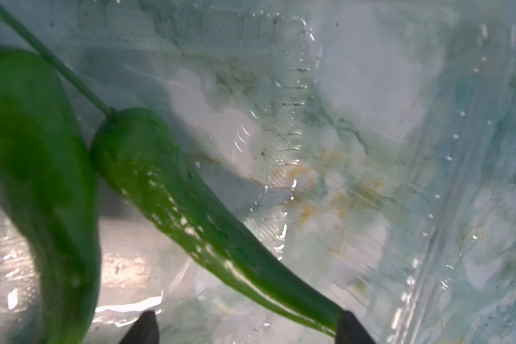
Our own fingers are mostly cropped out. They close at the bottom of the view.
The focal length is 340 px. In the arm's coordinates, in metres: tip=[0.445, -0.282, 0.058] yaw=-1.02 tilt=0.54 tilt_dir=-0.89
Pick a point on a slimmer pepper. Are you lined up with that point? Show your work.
Slimmer pepper: at (185, 219)
Spot straight below the gripper: (184, 244)
Offset right in the picture ≈ -0.006 m
Offset up in the picture ≈ 0.026 m
Picture right, in the arm's axes = (cos(yaw), sin(yaw)) = (cos(-1.02), sin(-1.02)) = (0.523, -0.852)
Picture up, in the arm's axes = (-sin(yaw), cos(yaw)) = (0.852, 0.523)
Move = offset right · picture right + offset up · picture up = -0.006 · (0.523, -0.852) + 0.026 · (0.852, 0.523) = (0.019, 0.019) m
Target = tip + move = (0.445, -0.282) + (0.019, 0.019) = (0.464, -0.263) m
Length of the move = √(0.019² + 0.019²) = 0.027 m
Lined up (within 0.02 m)? 0.027 ≥ 0.02, so no
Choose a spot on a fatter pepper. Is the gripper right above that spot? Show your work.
Fatter pepper: at (21, 165)
Spot straight below the gripper: (184, 244)
Offset right in the picture ≈ -0.042 m
Offset up in the picture ≈ 0.050 m
Picture right, in the arm's axes = (cos(yaw), sin(yaw)) = (cos(-1.02), sin(-1.02)) = (0.523, -0.852)
Picture up, in the arm's axes = (-sin(yaw), cos(yaw)) = (0.852, 0.523)
Move = offset right · picture right + offset up · picture up = -0.042 · (0.523, -0.852) + 0.050 · (0.852, 0.523) = (0.021, 0.062) m
Target = tip + move = (0.445, -0.282) + (0.021, 0.062) = (0.466, -0.220) m
Length of the move = √(0.021² + 0.062²) = 0.065 m
Lined up (within 0.02 m)? 0.065 ≥ 0.02, so no
